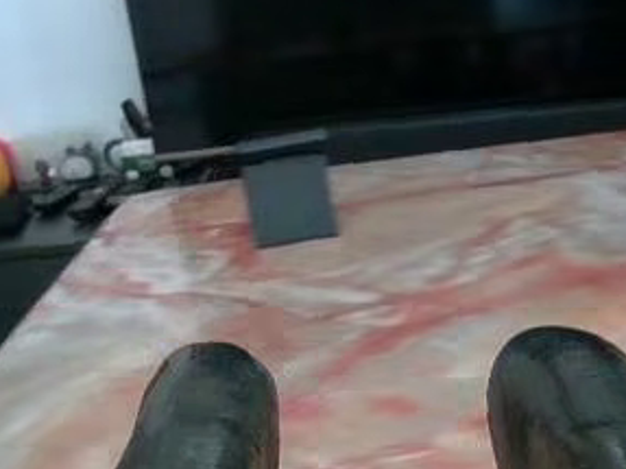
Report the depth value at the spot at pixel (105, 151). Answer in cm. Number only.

167

